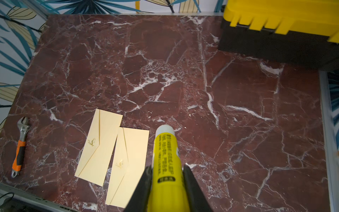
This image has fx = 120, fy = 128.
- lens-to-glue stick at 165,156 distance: 9.4 centimeters
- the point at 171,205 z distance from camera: 6.0 centimeters
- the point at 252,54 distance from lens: 39.0 centimeters
